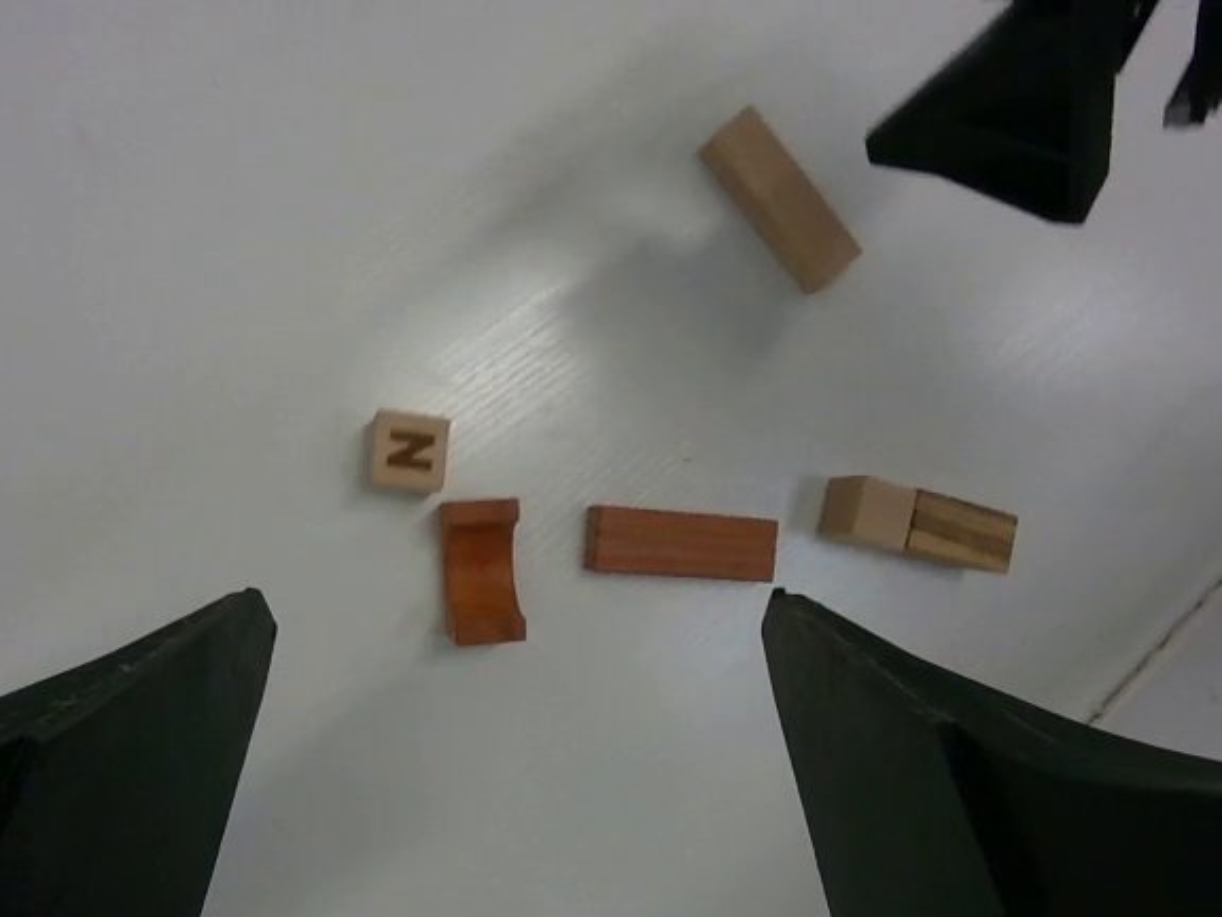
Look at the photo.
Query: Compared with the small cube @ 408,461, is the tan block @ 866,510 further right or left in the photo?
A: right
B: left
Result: A: right
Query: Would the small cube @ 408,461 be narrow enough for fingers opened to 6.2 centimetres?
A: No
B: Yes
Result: B: Yes
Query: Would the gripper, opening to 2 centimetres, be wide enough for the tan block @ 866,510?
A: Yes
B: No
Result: B: No
